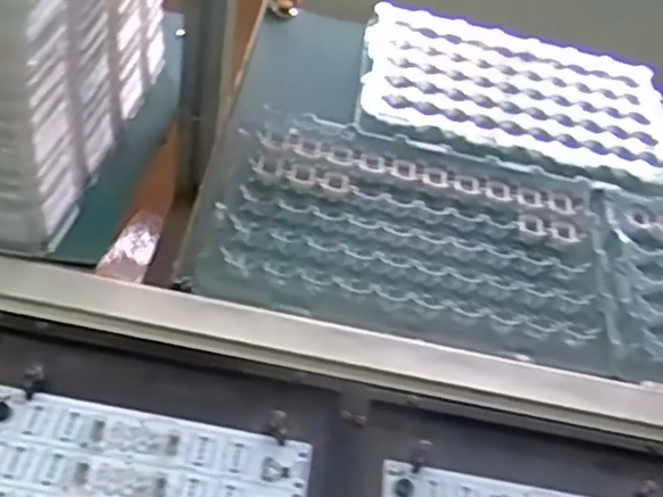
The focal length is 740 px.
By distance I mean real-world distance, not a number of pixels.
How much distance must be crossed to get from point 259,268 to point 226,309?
1.68 inches

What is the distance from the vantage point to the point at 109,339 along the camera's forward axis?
51.6cm

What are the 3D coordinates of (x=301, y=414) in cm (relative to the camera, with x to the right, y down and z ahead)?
(-2.0, 11.3, 49.9)

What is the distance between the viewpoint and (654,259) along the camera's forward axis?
667 millimetres

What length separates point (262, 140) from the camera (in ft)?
2.168

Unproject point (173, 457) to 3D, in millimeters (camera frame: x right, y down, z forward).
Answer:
(-100, 133, 464)

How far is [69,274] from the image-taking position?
0.548m

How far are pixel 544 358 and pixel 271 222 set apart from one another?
24.5 cm

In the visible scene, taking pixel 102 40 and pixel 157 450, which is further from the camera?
pixel 102 40

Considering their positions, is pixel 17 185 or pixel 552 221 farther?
pixel 552 221

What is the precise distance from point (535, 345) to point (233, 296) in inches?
9.40

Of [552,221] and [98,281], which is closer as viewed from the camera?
[98,281]

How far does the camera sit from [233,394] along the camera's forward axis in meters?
0.503

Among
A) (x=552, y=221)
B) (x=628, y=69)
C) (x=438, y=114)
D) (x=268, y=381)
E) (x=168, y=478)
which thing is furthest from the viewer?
(x=628, y=69)

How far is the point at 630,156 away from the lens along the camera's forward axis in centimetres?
76.9

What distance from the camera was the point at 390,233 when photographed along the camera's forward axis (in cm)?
61.4

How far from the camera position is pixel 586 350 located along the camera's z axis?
0.576 metres

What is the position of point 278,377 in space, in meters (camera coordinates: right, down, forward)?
(-0.038, 0.090, 0.516)

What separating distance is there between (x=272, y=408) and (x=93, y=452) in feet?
0.383

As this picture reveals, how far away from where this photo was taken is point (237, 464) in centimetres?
47.0

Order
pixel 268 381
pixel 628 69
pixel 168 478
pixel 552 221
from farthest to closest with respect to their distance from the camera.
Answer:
1. pixel 628 69
2. pixel 552 221
3. pixel 268 381
4. pixel 168 478

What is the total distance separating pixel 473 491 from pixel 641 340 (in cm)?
20.6

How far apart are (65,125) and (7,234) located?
3.61 inches
